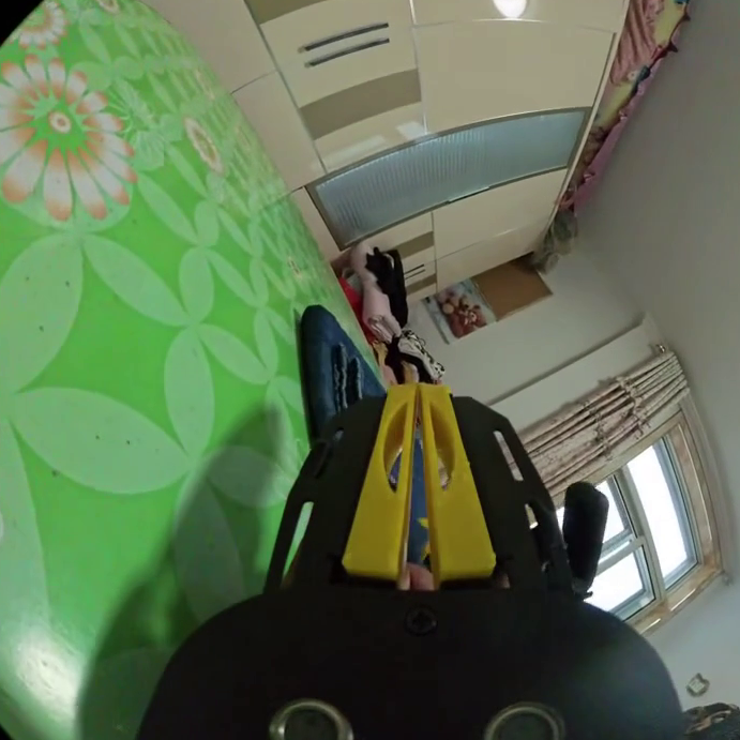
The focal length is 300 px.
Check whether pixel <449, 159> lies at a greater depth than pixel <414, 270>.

no

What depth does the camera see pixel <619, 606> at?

The depth is 1.95 m.

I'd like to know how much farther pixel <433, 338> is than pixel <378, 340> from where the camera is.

by 0.71 m

